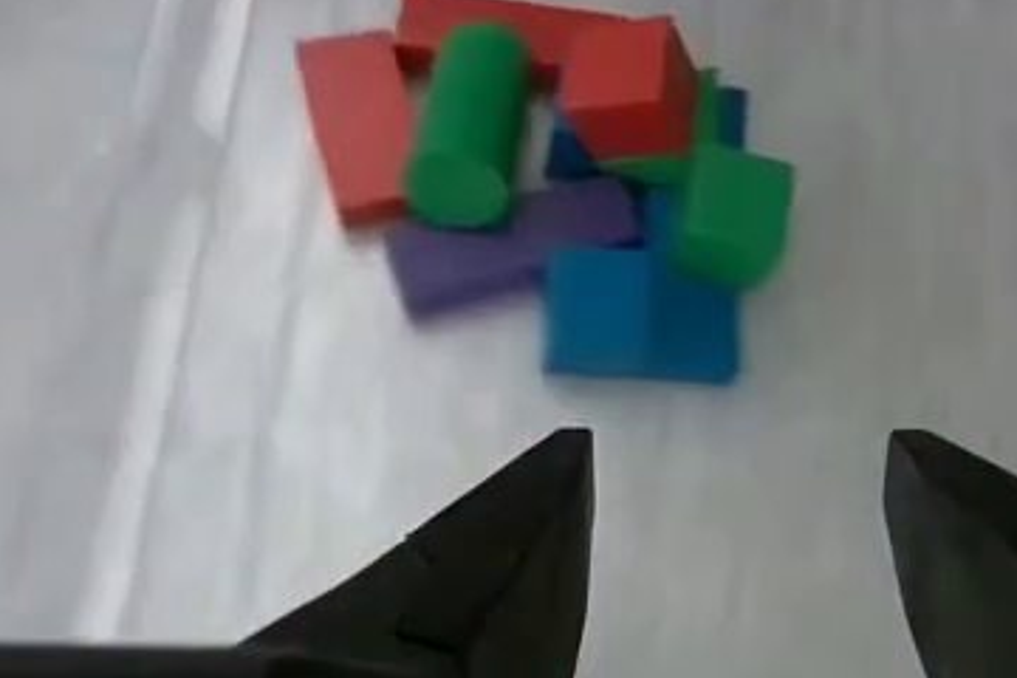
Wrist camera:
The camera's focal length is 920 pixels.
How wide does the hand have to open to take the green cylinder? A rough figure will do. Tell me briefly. The green cylinder: about 1 inch.
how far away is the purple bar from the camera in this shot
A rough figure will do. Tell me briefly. It's about 11 inches away.
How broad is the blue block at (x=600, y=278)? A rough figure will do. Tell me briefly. The blue block at (x=600, y=278): about 1 inch.
